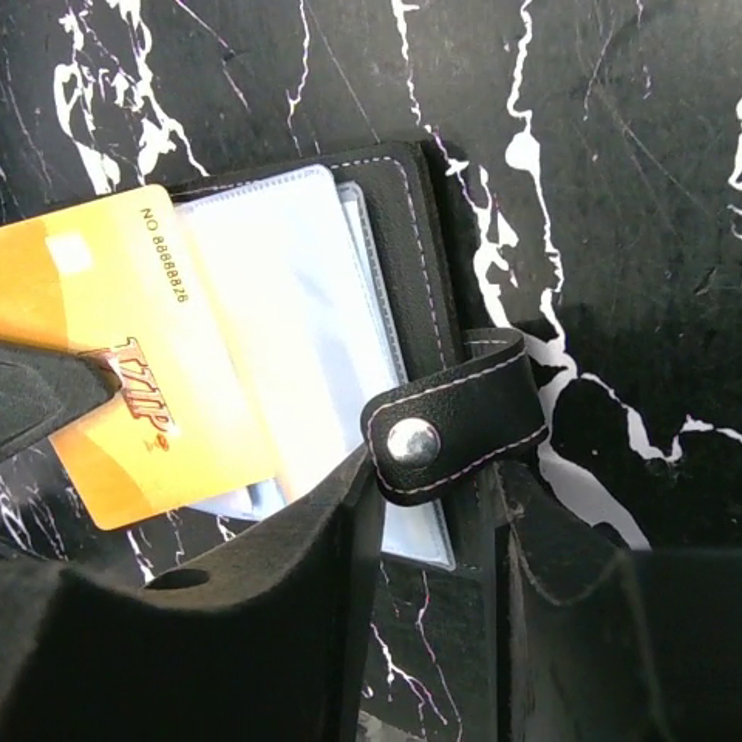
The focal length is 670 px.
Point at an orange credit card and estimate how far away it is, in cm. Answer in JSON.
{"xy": [79, 277], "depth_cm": 16.4}
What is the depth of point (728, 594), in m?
0.03
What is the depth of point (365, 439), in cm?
12.8
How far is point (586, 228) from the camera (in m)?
0.12
